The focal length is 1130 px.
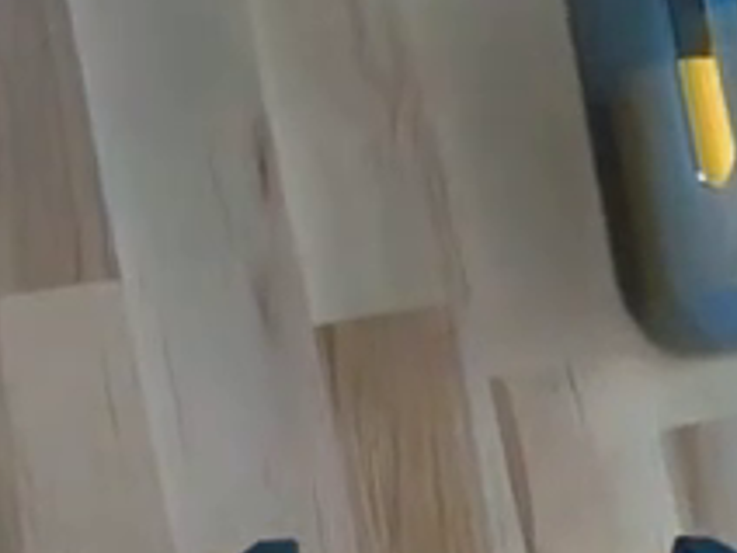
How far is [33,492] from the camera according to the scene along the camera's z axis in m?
0.257

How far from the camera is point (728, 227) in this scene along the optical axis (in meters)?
0.258

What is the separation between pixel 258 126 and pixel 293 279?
0.134ft

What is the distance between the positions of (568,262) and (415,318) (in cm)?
4.9

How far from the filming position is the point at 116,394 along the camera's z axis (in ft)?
0.881

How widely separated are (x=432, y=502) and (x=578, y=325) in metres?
0.066

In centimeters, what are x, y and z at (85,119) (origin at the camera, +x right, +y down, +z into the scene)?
(-6.9, -3.8, 28.2)

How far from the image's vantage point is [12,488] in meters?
0.256

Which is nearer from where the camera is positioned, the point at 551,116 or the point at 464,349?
the point at 464,349

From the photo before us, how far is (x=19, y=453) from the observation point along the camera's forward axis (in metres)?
0.258

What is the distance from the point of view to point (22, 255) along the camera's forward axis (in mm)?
270

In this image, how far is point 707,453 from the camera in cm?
31.5

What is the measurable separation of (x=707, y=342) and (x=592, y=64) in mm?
84

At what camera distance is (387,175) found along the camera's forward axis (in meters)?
0.304

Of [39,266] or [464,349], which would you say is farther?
[464,349]

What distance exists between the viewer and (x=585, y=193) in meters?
0.322

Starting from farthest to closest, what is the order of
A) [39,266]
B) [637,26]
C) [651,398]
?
[651,398]
[637,26]
[39,266]

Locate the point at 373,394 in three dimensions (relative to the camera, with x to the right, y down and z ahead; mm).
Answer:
(2, 31, 288)

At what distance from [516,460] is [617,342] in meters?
0.046

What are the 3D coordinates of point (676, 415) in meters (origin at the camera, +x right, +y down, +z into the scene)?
(0.087, 0.040, 0.314)

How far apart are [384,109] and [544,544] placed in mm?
123

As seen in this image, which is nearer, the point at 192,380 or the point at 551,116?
the point at 192,380

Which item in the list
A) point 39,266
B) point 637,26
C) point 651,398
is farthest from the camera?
point 651,398
